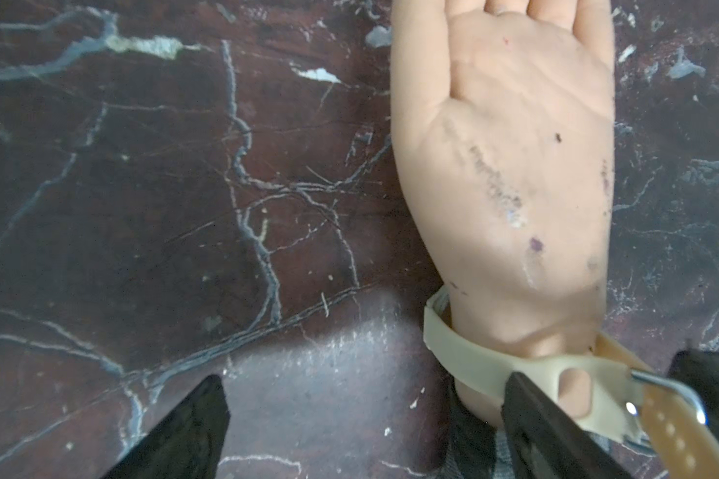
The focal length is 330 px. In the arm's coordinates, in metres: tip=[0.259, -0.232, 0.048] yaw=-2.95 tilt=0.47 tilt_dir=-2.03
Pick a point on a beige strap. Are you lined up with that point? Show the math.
Beige strap: at (701, 468)
Where the gripper would land: (336, 331)
Gap right in the picture ≈ 0.057 m
Gap up in the picture ≈ 0.003 m
Picture right, in the arm's axes = (cos(yaw), sin(yaw)) = (cos(-2.95), sin(-2.95)) = (-0.982, -0.190)
Picture up, in the arm's axes = (-sin(yaw), cos(yaw)) = (0.190, -0.982)
Move = gap right * picture right + gap up * picture up = 0.057 * (-0.982, -0.190) + 0.003 * (0.190, -0.982) = (-0.055, -0.014) m
Target = tip + move = (0.259, -0.232) + (-0.055, -0.014) = (0.204, -0.246) m
Distance to move = sqrt((-0.055)^2 + (-0.014)^2) = 0.057 m
Lined up (within 0.02 m)? 0.057 >= 0.02, so no
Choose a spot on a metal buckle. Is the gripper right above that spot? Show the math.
Metal buckle: at (642, 376)
Where the gripper would land: (336, 331)
Gap right in the picture ≈ 0.070 m
Gap up in the picture ≈ 0.007 m (as if seen from straight overhead; perspective puts the point's pixel below the landing spot)
Picture right, in the arm's axes = (cos(yaw), sin(yaw)) = (cos(-2.95), sin(-2.95)) = (-0.982, -0.190)
Picture up, in the arm's axes = (-sin(yaw), cos(yaw)) = (0.190, -0.982)
Move = gap right * picture right + gap up * picture up = 0.070 * (-0.982, -0.190) + 0.007 * (0.190, -0.982) = (-0.067, -0.020) m
Target = tip + move = (0.259, -0.232) + (-0.067, -0.020) = (0.192, -0.252) m
Distance to move = sqrt((-0.067)^2 + (-0.020)^2) = 0.070 m
Lined up (within 0.02 m)? 0.070 >= 0.02, so no
